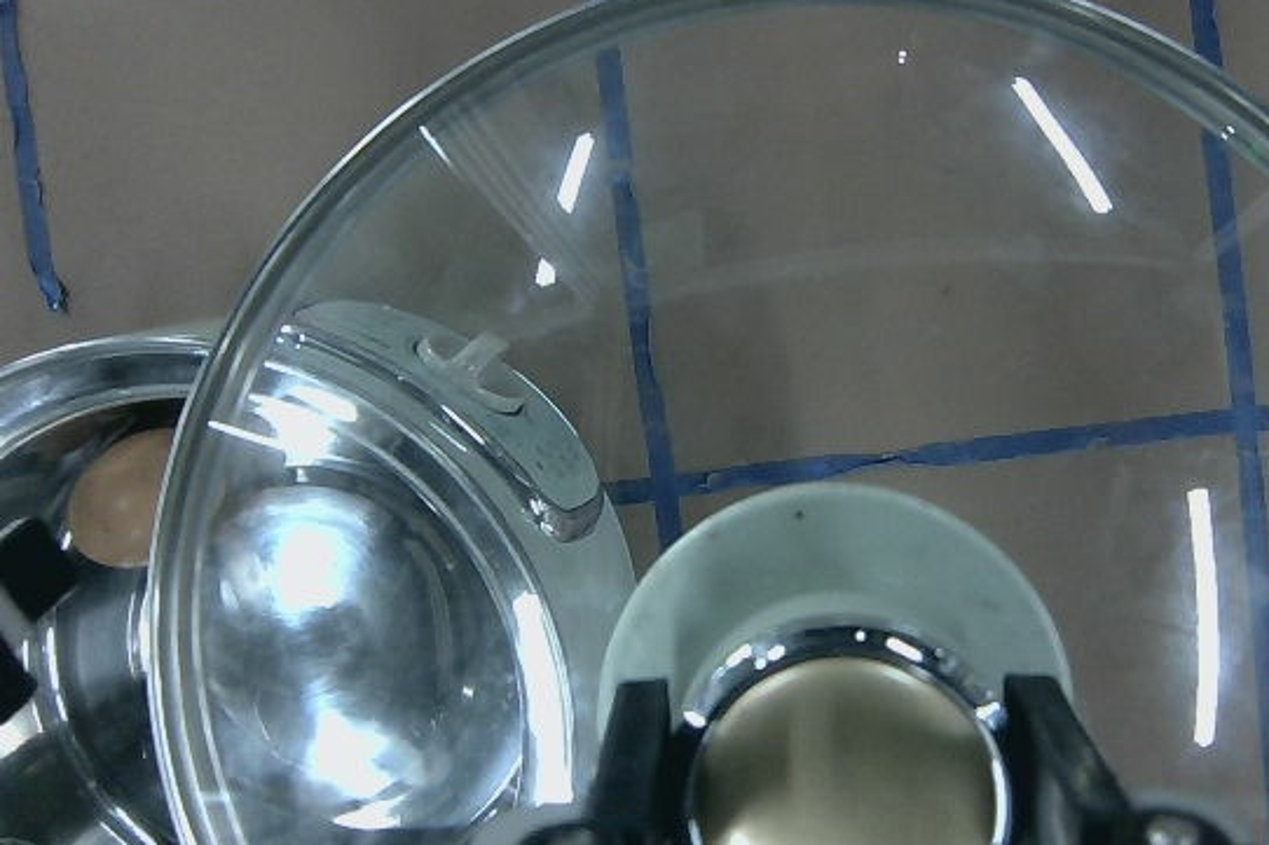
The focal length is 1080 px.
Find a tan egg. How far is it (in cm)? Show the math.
Location: (118, 492)
Endpoints: (101, 563), (126, 439)
Size in pixels = √((126 - 101)² + (563 - 439)²) = 126 px
Physical size ≈ 4.4 cm
Depth = focal length · physical size / size in pixels = 1080 · 4.4 / 126 = 37.7 cm
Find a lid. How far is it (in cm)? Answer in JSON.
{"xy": [933, 235], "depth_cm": 43.4}
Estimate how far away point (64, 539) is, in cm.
37.3
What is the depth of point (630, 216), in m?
0.438
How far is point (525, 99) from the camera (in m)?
0.199
